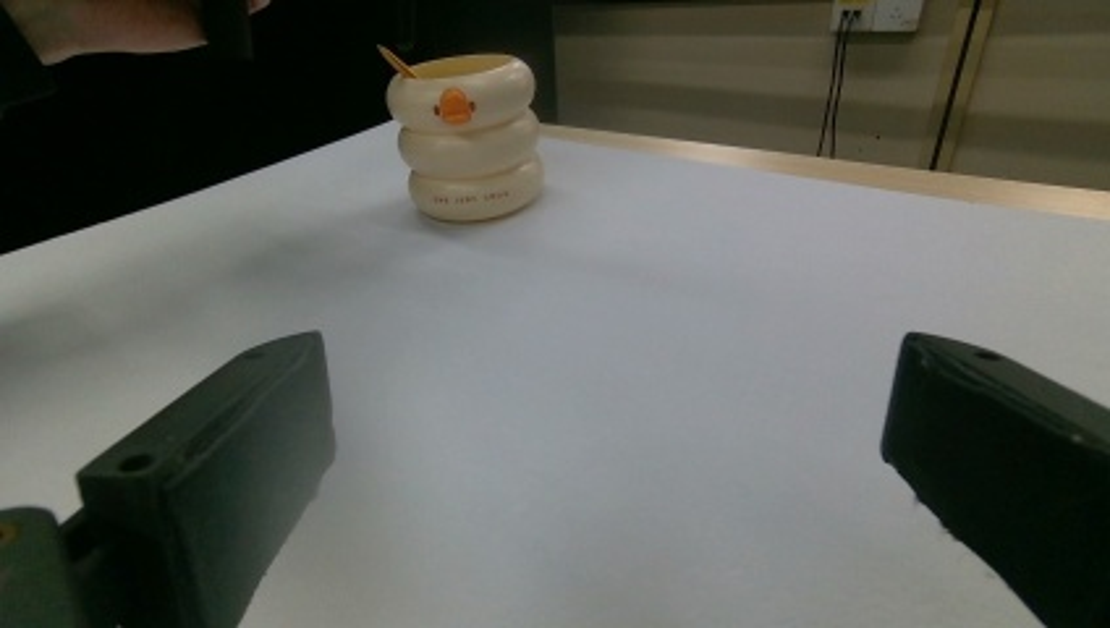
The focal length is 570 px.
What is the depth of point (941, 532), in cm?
17.6
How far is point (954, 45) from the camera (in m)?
1.177
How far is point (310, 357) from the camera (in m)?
0.079
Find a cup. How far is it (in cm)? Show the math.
Position in the image: (467, 137)
Opposite edges: (398, 146), (538, 130)
Apparent span = √((538 − 398)² + (146 − 130)²) = 141 px
Actual span ≈ 9.8 cm
Depth = focal length × actual span / apparent span = 570 × 9.8 / 141 = 39.6 cm
